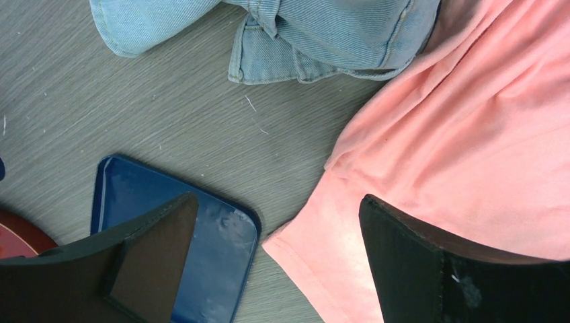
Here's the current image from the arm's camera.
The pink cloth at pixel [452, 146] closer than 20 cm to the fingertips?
Yes

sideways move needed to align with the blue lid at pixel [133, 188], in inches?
6.0 in to the left

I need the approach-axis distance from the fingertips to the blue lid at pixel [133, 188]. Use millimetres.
96 mm

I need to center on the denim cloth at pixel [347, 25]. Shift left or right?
Right

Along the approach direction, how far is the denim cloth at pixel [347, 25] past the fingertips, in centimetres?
7.4 cm

